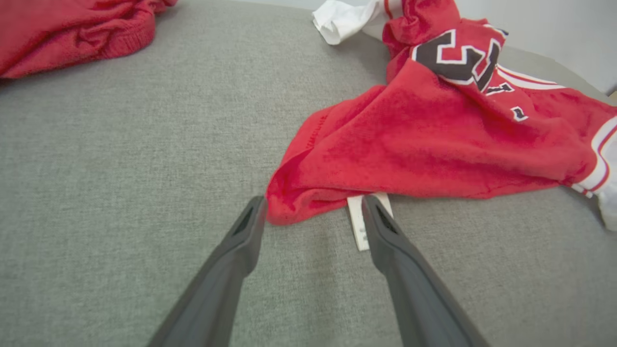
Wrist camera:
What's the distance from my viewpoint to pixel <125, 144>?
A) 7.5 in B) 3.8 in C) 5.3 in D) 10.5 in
C) 5.3 in
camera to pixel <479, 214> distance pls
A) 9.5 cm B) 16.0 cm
B) 16.0 cm
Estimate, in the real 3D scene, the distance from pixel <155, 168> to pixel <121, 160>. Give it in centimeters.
1.9 cm.
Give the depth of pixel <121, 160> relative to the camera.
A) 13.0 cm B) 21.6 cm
A) 13.0 cm
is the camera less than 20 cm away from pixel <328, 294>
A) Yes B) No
A) Yes
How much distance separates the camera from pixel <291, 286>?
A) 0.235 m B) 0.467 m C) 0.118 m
C) 0.118 m
